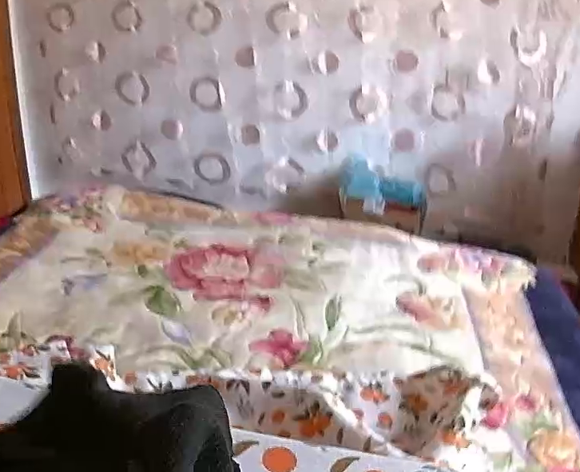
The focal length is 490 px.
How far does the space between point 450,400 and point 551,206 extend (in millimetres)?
1447

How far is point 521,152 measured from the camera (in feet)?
5.977

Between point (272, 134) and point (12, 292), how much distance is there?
1.309 m

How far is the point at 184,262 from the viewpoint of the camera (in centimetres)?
113.4

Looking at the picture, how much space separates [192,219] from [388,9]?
44.70 inches

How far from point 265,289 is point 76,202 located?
0.648m

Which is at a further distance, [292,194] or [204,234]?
[292,194]

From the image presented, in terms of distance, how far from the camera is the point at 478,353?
3.039 ft

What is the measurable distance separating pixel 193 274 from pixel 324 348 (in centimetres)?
35.6

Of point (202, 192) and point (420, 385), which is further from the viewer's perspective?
point (202, 192)

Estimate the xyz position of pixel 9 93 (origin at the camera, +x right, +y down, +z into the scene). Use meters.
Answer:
(-1.187, -0.708, 1.964)

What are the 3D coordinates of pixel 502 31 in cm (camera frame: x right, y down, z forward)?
(84.1, -80.2, 169.3)

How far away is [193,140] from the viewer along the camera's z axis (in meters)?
2.042

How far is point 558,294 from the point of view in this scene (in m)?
1.186

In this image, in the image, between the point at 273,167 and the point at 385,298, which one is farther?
the point at 273,167

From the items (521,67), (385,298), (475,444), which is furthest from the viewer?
(521,67)

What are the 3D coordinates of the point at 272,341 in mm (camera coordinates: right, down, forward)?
(-31, 186, 888)

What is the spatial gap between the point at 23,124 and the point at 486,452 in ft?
7.338

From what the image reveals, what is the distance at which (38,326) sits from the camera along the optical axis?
32.00 inches

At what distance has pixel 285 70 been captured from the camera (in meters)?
1.903

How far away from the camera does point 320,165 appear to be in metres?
2.009

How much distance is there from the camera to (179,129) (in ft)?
6.657

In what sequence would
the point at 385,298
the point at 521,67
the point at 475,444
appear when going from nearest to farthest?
the point at 475,444 → the point at 385,298 → the point at 521,67
